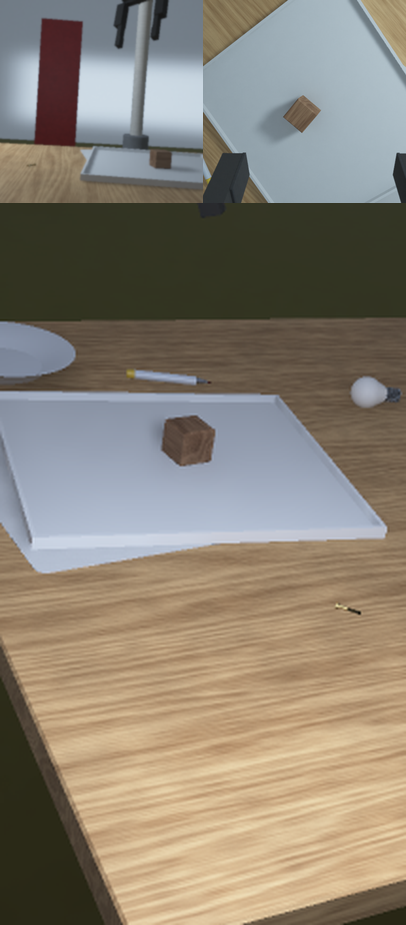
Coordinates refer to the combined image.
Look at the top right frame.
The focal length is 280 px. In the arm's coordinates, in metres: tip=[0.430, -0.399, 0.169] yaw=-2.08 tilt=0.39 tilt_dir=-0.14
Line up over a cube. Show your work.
Cube: at (302, 113)
Going straight down, the gripper lands at: (348, 95)
Gap right in the picture ≈ -0.060 m
Gap up in the picture ≈ -0.021 m
Picture right, in the arm's axes = (cos(yaw), sin(yaw)) = (cos(-2.08), sin(-2.08)) = (-0.487, -0.873)
Picture up, in the arm's axes = (-sin(yaw), cos(yaw)) = (0.873, -0.487)
Move = gap right * picture right + gap up * picture up = -0.060 * (-0.487, -0.873) + (-0.021) * (0.873, -0.487) = (0.011, 0.063) m
New position = tip + move = (0.430, -0.399) + (0.011, 0.063) = (0.441, -0.336) m
Distance to move = sqrt(0.011^2 + 0.063^2) = 0.064 m
Lined up already (within 0.02 m)? 0.064 >= 0.02, so no
